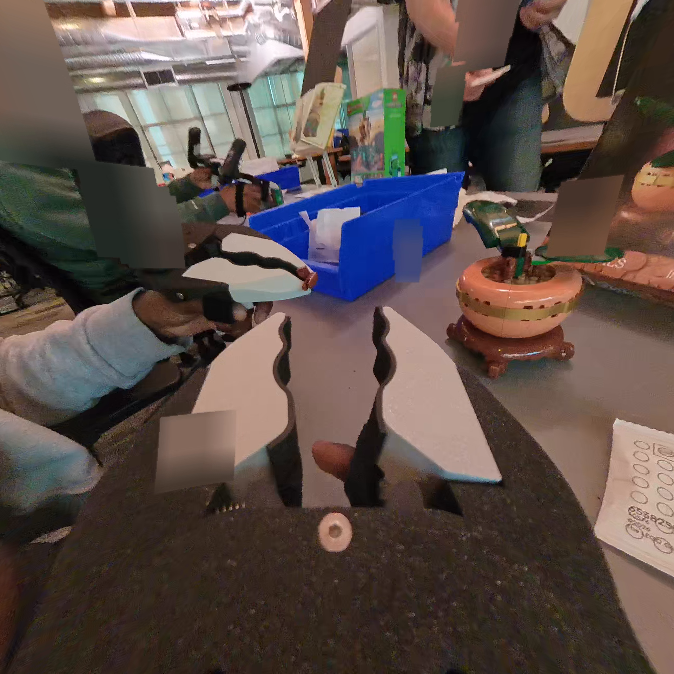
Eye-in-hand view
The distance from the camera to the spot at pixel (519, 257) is 0.206 m.
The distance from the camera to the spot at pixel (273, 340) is 0.104 m.
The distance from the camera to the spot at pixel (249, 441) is 0.069 m.
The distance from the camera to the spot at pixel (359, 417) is 0.219 m.
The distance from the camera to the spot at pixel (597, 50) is 0.328 m.
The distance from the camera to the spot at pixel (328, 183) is 3.718 m.
